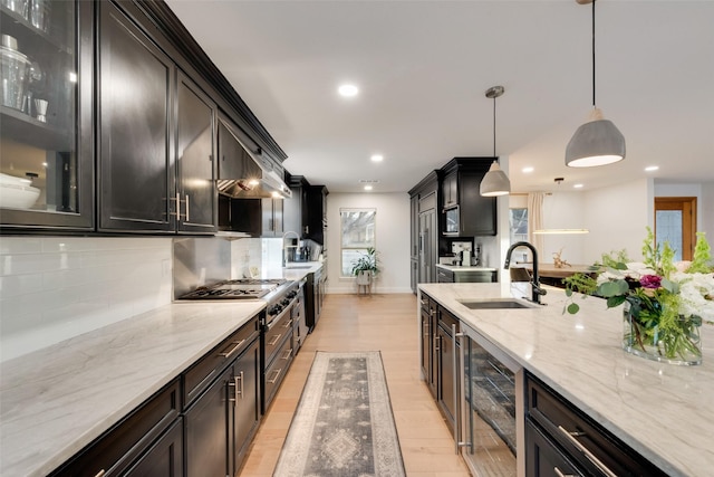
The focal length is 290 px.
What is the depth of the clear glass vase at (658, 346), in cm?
100.3
